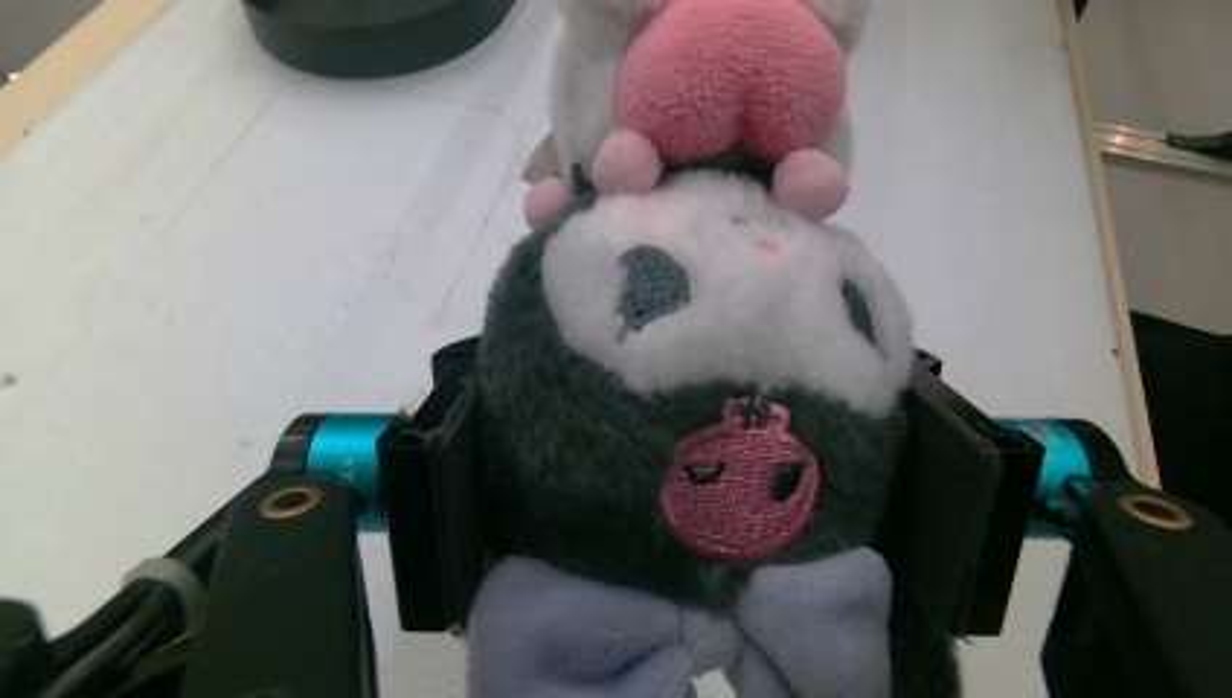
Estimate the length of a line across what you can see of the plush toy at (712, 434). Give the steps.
Real span ≈ 4.6 cm
Edge pixels: (483, 434), (902, 434)
Apparent span = 902 - 483 = 419 px
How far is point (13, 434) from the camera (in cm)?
23.0
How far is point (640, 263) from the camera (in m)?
0.062
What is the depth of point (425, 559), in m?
0.069
